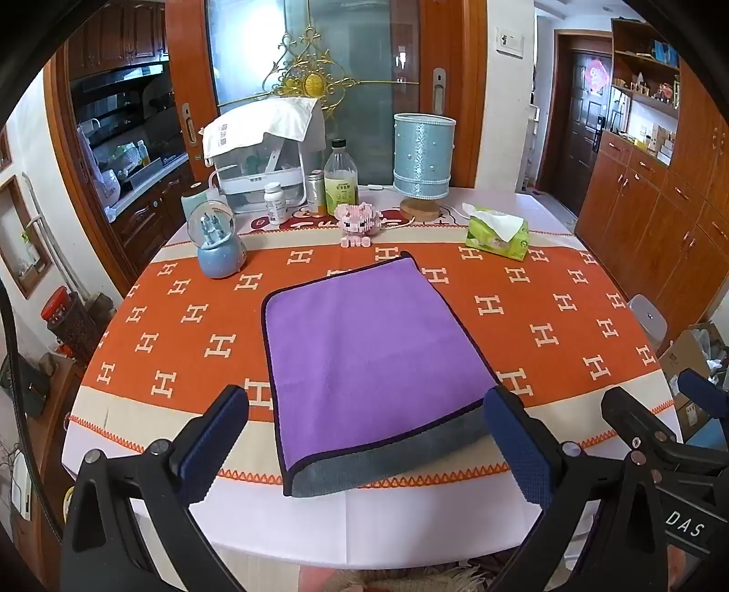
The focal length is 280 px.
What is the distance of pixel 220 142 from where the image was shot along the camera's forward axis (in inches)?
21.39

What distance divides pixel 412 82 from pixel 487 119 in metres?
0.247

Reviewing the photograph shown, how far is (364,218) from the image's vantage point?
20.93 inches

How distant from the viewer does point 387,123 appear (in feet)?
2.317

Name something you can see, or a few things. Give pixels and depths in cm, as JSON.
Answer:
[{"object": "green tissue pack", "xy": [499, 234], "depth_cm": 47.8}, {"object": "snow globe", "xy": [217, 243], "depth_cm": 47.1}, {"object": "pink brick pig", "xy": [358, 223], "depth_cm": 53.4}, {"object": "purple towel", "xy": [369, 345], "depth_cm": 38.9}, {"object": "blue lamp", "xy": [423, 159], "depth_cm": 51.7}, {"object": "covered white rack", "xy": [264, 150], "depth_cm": 59.8}]

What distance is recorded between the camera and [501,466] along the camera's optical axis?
26.2 centimetres

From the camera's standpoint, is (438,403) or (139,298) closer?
(438,403)

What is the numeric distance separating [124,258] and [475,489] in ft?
5.309

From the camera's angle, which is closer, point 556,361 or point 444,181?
point 556,361

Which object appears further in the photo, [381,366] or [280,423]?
[381,366]

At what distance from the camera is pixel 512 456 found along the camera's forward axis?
0.082 m

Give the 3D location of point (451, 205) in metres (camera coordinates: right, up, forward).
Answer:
(0.243, 0.283, 0.705)

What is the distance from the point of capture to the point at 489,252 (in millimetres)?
543

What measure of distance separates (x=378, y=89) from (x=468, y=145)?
0.317 m

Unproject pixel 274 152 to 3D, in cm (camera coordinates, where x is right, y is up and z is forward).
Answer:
(-21.8, 38.9, 59.6)

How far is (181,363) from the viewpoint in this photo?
37.5 centimetres

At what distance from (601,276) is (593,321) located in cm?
18.9

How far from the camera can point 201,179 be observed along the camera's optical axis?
78.5 centimetres
